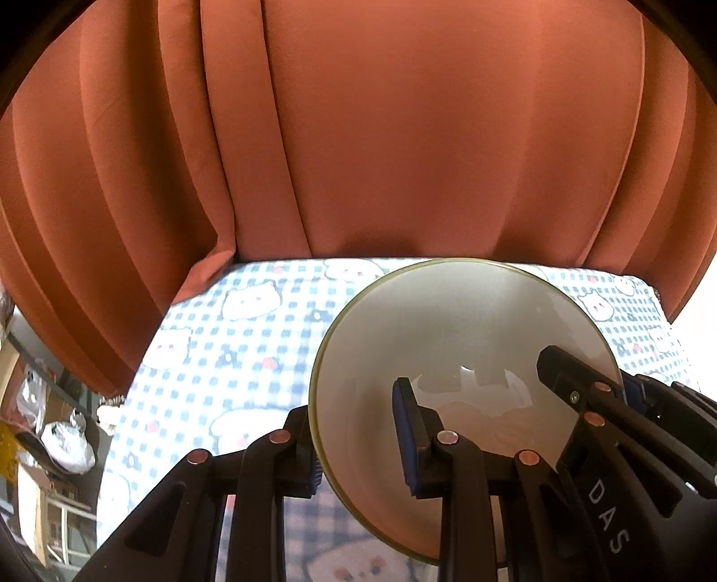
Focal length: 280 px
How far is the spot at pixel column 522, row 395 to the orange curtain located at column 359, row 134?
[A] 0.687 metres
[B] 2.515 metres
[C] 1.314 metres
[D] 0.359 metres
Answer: [D] 0.359 metres
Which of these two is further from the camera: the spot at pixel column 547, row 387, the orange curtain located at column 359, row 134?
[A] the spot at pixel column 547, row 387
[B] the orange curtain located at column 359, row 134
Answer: [B] the orange curtain located at column 359, row 134
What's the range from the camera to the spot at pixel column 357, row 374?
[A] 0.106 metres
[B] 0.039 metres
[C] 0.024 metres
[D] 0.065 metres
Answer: [A] 0.106 metres
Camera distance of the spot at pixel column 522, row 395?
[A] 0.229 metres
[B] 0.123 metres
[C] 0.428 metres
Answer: [B] 0.123 metres
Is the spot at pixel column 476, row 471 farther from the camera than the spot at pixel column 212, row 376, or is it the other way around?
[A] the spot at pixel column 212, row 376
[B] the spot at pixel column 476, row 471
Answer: [A] the spot at pixel column 212, row 376
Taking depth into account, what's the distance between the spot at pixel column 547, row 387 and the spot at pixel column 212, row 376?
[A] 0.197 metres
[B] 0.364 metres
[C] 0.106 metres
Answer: [B] 0.364 metres
